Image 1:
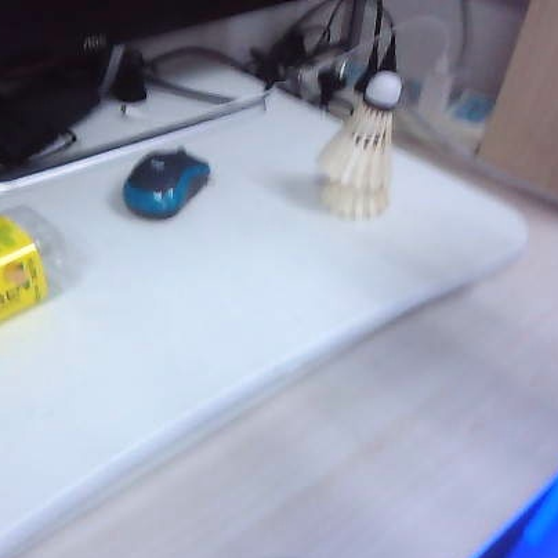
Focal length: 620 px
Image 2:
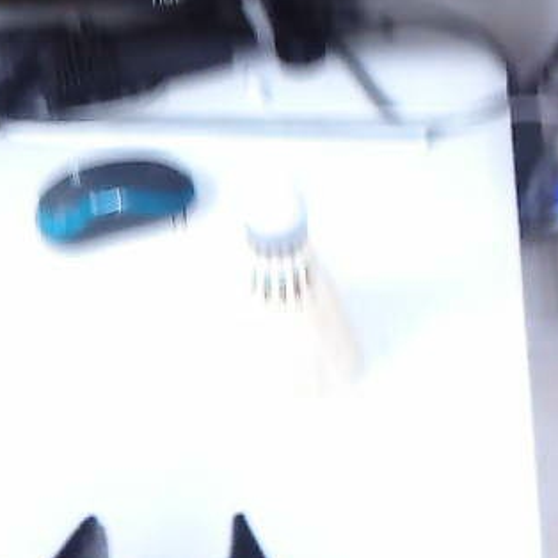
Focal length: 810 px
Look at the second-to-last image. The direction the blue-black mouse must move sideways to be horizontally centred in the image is right.
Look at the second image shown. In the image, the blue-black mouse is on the left.
